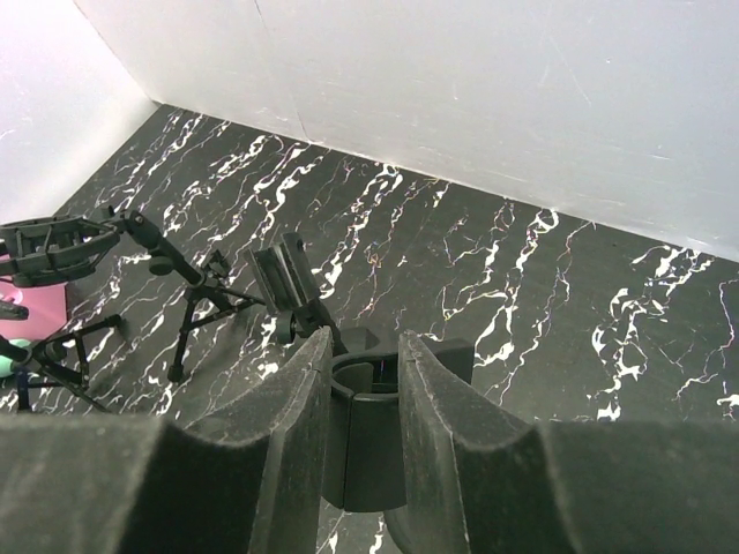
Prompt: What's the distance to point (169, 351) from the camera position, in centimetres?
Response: ~55.7 centimetres

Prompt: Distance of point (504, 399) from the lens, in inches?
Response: ~17.1 inches

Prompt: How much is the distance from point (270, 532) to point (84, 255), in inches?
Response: ~12.4 inches

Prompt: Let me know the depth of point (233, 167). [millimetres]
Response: ~705 millimetres

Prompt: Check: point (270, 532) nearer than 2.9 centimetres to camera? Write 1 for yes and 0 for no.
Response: 0

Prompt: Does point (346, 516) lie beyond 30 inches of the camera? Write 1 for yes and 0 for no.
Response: 0

